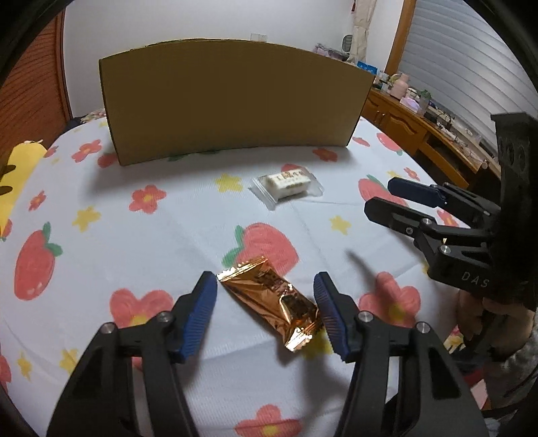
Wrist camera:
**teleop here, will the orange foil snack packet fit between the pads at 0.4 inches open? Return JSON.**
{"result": false}

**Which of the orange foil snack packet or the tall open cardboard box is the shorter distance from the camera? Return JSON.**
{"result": "orange foil snack packet"}

